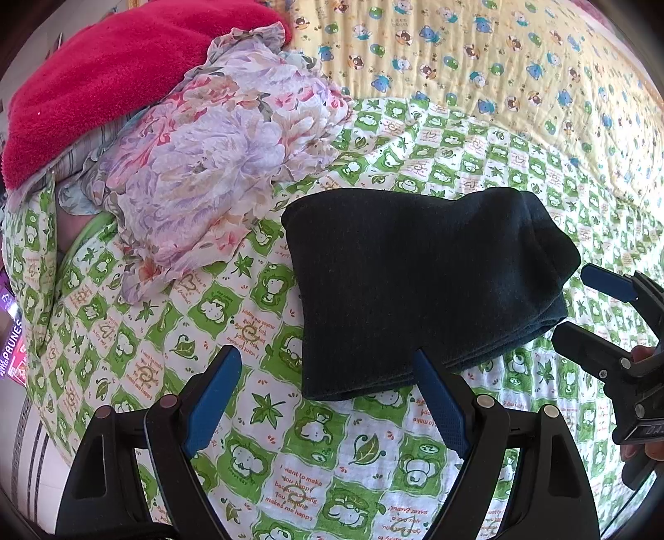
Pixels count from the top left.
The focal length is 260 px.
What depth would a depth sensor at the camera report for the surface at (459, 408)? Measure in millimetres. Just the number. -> 65
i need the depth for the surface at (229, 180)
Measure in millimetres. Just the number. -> 267
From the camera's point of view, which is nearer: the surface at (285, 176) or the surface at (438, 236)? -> surface at (438, 236)
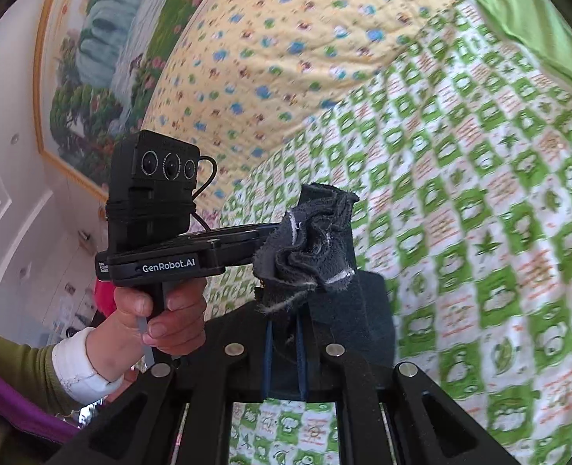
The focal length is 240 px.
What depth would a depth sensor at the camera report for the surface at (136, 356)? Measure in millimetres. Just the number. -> 189
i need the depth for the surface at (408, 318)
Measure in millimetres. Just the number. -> 201
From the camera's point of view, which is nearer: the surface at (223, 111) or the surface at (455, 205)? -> surface at (455, 205)
